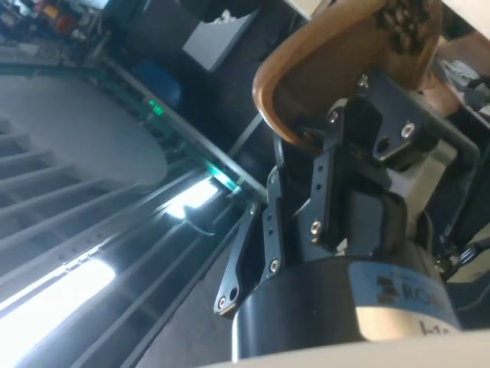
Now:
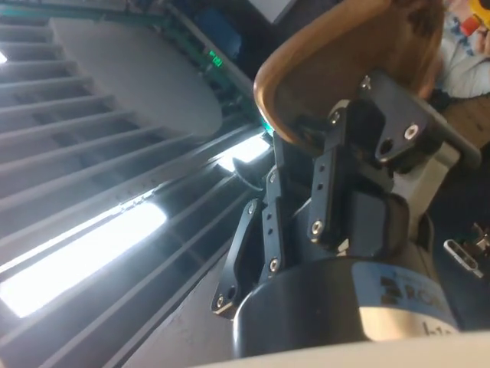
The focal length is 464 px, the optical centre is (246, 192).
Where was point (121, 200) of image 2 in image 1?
[65, 260]
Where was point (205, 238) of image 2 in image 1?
[158, 291]
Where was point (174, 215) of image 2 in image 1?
[123, 270]
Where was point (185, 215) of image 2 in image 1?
[135, 269]
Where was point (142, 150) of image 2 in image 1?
[84, 205]
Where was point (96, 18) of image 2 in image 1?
[29, 74]
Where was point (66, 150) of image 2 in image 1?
[1, 212]
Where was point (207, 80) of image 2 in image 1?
[149, 129]
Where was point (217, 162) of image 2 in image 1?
[165, 211]
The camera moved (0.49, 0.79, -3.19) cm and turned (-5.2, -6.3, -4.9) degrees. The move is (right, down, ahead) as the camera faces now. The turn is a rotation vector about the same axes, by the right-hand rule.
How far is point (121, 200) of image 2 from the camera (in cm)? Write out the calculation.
Same point in image 1: (65, 260)
Lens distortion: small
Corrected for the turn = (65, 260) rotated by (5.2, 6.3, 4.9) degrees = (120, 203)
Parallax in y = 203 - 200 = 3 px, too small to triangulate
Depth by eye ≈ 237.6 cm
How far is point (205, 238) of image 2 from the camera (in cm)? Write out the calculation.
Same point in image 1: (158, 291)
Lens distortion: small
Corrected for the turn = (158, 291) rotated by (5.2, 6.3, 4.9) degrees = (205, 241)
Parallax in y = 241 - 238 = 3 px, too small to triangulate
Depth by eye ≈ 284.6 cm
